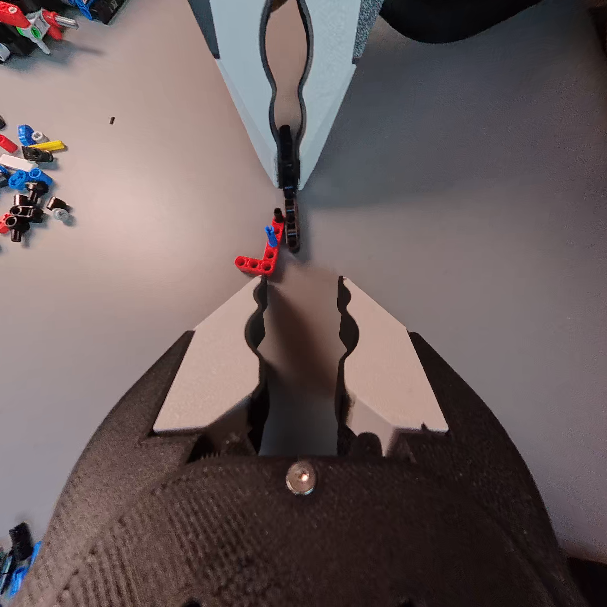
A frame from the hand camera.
Please report the distance between the lens and the spot at (68, 5).
1. 10.2 centimetres
2. 20.7 centimetres
3. 14.5 centimetres
4. 7.2 centimetres
2
Can you see whether the blue pin near (270, 236) or the part-built assembly near (31, 27) is farther from the camera?
1. the blue pin
2. the part-built assembly
2
Please tell me the depth of the red L-shaped beam near (268, 261) as seen from the camera.
1. 60.1 centimetres
2. 15.2 centimetres
3. 38.0 centimetres
4. 24.1 centimetres
2
How much farther than the spot at (554, 553) is the grey table near (148, 295) from the camera?
1. 5.2 centimetres
2. 1.1 centimetres
3. 2.4 centimetres
4. 11.1 centimetres
4
